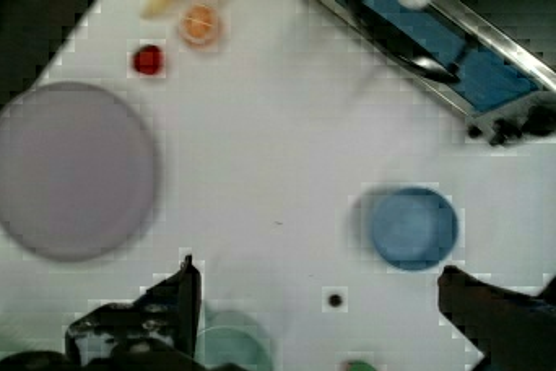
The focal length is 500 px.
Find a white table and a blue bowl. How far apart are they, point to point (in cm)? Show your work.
White table: pixel (273, 147), depth ≈ 60.6 cm
Blue bowl: pixel (412, 226), depth ≈ 59.9 cm
Gap in the image plane ≈ 18.9 cm
Depth gap = 60.6 - 59.9 = 0.7 cm
Distance = sqrt(gap in the image plane^2 + depth gap^2) = sqrt(18.9^2 + 0.7^2) = 18.9 cm
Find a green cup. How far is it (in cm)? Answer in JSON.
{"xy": [233, 342], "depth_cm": 59.1}
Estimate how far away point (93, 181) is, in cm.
59.0
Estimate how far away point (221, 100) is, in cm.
60.1
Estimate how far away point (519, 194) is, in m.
0.627
